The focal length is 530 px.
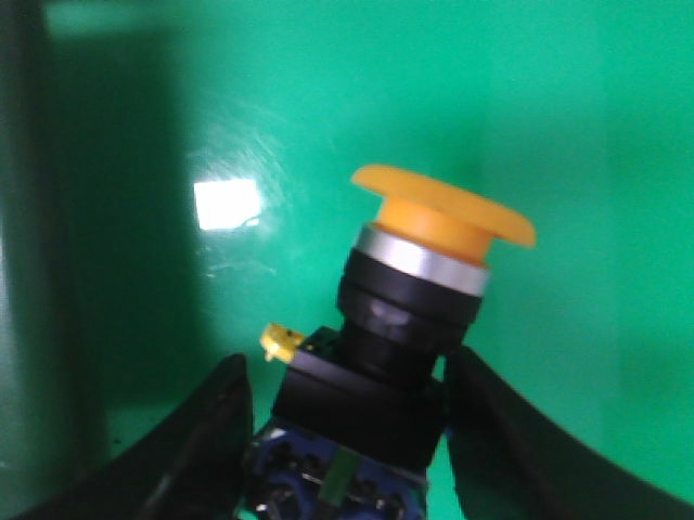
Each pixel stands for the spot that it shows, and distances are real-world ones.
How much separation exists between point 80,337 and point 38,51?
0.072 m

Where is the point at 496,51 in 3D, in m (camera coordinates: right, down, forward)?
(0.050, -0.064, 0.176)

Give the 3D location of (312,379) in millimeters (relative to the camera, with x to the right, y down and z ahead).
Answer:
(-6, 25, 102)

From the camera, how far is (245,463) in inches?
4.04

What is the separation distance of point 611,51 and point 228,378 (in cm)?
16.1

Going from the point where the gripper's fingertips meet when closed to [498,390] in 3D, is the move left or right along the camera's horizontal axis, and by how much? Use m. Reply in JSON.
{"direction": "right", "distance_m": 0.024}

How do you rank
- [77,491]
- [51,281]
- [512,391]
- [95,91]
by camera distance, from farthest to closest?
[95,91]
[51,281]
[512,391]
[77,491]

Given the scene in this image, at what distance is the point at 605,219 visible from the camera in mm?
182

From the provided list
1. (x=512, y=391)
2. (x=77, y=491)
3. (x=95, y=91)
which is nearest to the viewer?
(x=77, y=491)

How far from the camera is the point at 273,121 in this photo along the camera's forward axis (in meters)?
0.173

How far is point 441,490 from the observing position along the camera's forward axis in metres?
0.184

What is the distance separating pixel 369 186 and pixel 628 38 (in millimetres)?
124

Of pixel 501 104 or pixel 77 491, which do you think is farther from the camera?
pixel 501 104

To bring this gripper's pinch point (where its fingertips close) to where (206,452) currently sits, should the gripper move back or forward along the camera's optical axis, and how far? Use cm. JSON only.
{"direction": "back", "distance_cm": 3.5}

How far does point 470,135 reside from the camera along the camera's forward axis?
0.177 meters

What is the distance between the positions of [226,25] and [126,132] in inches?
1.81

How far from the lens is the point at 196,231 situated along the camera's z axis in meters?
0.173

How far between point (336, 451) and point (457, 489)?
0.026 meters

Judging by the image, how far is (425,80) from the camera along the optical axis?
17.5 cm

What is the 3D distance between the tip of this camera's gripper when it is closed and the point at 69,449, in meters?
0.067

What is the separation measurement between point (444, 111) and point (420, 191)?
82mm

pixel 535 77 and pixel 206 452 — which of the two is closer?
pixel 206 452

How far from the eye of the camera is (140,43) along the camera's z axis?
0.547 ft

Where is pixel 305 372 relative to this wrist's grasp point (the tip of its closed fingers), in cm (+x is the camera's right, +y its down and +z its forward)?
(-1.0, -0.8, -1.4)

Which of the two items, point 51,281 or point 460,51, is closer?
point 51,281

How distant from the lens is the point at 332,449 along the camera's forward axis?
101 millimetres

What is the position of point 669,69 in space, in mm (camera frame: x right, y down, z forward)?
(108, -59, 178)
